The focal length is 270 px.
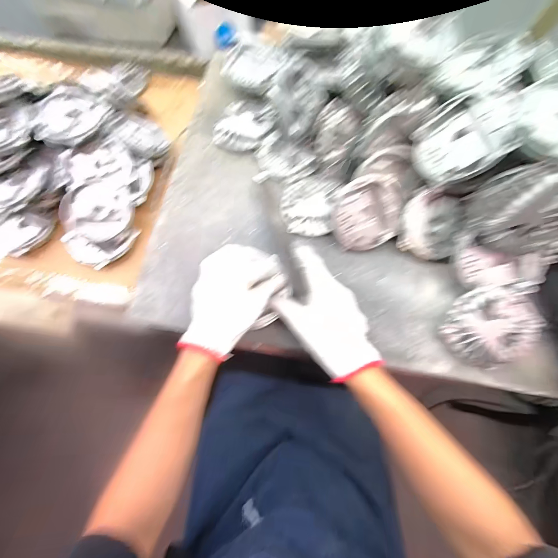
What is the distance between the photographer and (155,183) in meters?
0.543

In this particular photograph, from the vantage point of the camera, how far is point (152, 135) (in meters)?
0.554

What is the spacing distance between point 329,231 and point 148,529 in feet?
1.421

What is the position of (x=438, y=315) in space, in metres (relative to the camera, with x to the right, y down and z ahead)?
(0.244, 0.055, 0.407)

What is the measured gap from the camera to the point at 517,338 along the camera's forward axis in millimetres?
371

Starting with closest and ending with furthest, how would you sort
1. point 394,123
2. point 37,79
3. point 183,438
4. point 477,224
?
1. point 183,438
2. point 477,224
3. point 394,123
4. point 37,79

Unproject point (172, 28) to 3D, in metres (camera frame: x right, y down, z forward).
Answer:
(-0.267, -0.629, 0.670)

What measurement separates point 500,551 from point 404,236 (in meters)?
0.363

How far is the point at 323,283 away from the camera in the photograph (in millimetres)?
357

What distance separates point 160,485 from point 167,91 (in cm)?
78.0

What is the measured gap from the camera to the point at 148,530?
0.275m

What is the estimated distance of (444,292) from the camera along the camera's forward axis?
16.47 inches

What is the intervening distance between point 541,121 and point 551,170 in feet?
0.193

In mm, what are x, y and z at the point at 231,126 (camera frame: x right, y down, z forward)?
(-90, -287, 502)

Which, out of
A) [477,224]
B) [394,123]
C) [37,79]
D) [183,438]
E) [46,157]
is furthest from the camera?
[37,79]

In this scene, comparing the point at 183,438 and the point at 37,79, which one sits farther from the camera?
the point at 37,79

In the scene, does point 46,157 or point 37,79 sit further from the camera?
point 37,79

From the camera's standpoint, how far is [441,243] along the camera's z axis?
0.432m

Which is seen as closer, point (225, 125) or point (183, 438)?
point (183, 438)

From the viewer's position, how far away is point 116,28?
26.03 inches

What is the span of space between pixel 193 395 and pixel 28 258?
467 millimetres

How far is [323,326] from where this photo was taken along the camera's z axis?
0.350 metres

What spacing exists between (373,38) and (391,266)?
326 mm
